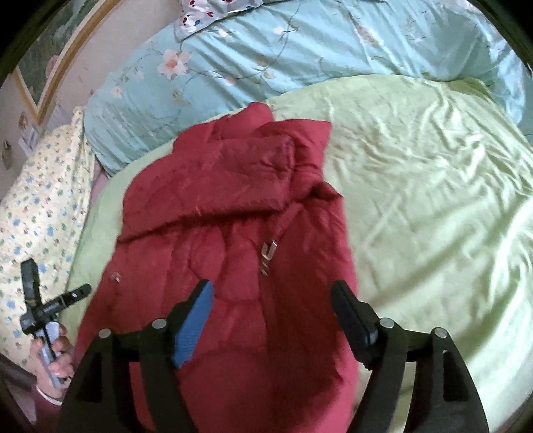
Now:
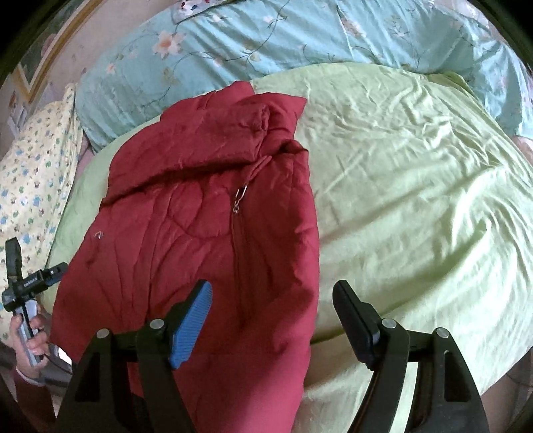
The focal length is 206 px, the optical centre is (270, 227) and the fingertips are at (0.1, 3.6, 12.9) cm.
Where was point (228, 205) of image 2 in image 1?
[256, 264]
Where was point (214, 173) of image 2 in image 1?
[236, 219]
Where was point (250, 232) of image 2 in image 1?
[284, 302]
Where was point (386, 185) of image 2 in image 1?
[428, 236]
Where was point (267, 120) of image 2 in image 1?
[293, 156]
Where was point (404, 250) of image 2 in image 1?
[443, 315]
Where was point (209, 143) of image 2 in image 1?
[229, 185]
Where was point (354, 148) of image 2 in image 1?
[391, 186]
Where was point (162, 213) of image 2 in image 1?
[182, 263]
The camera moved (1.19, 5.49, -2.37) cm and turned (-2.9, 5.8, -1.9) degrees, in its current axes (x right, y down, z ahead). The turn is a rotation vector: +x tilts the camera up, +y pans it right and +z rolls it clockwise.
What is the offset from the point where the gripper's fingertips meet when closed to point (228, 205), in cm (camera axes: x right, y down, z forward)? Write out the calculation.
Same point in image 1: (256, 264)
Lens distortion: small
Without the rotation = (256, 264) rotated by (2.9, -5.8, 1.9) degrees = (234, 253)
Shift in y = 253 - 205 = 48 px
Pixels from centre = 253 - 227 = 26 px
Depth = (focal length * move down - pixels from centre * move ahead) / shift = (206 * 5.49 - 26 * (-2.37)) / 48 = (1130.94 - (-61.62)) / 48 = 1192.56 / 48 = 24.8 cm
Right of the camera ~ -5.2 cm
Down from the camera ~ -2.7 cm
Offset = (right, down, depth) - fingertips = (-5.2, -2.7, 24.8) - (0.1, 3.6, 12.9) = (-5.3, -6.3, 11.9) cm
Between the fingers? no
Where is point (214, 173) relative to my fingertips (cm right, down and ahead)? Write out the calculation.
Same point in image 1: (236, 219)
Lens distortion: too large to triangulate
Estimated depth ~ 29.0 cm
Right of the camera ~ -8.4 cm
Down from the camera ~ -8.1 cm
Offset = (right, down, depth) - fingertips = (-8.4, -8.1, 29.0) - (0.1, 3.6, 12.9) = (-8.5, -11.7, 16.1) cm
Between the fingers? no
